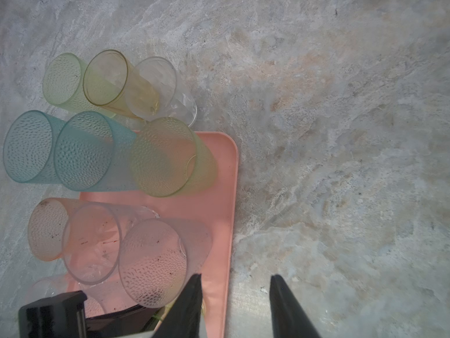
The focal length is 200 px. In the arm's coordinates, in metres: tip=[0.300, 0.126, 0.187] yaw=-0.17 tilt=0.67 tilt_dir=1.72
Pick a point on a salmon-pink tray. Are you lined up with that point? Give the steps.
Salmon-pink tray: at (209, 206)
Spot straight below the gripper: (266, 235)
Error right in the image ≈ -0.080 m
Error up in the image ≈ 0.036 m
Image right, in the arm's axes = (cos(yaw), sin(yaw)) = (cos(-0.17), sin(-0.17)) = (0.986, -0.169)
Image up, in the arm's axes = (-sin(yaw), cos(yaw)) = (0.169, 0.986)
Move = error right × image right + error up × image up = -0.080 × (0.986, -0.169) + 0.036 × (0.169, 0.986) = (-0.073, 0.049) m
Goal = tip + move = (0.300, 0.126) + (-0.073, 0.049) = (0.227, 0.175) m
Length of the move = √((-0.073)² + 0.049²) = 0.088 m
Lined up (within 0.02 m)? 0.088 ≥ 0.02, so no
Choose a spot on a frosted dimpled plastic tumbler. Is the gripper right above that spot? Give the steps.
Frosted dimpled plastic tumbler: at (31, 138)
Spot straight below the gripper: (266, 235)
Error right in the image ≈ -0.255 m
Error up in the image ≈ 0.109 m
Image right, in the arm's axes = (cos(yaw), sin(yaw)) = (cos(-0.17), sin(-0.17)) = (0.986, -0.169)
Image up, in the arm's axes = (-sin(yaw), cos(yaw)) = (0.169, 0.986)
Move = error right × image right + error up × image up = -0.255 × (0.986, -0.169) + 0.109 × (0.169, 0.986) = (-0.233, 0.151) m
Goal = tip + move = (0.300, 0.126) + (-0.233, 0.151) = (0.067, 0.277) m
Length of the move = √((-0.233)² + 0.151²) = 0.278 m
Lined up (within 0.02 m)? 0.278 ≥ 0.02, so no
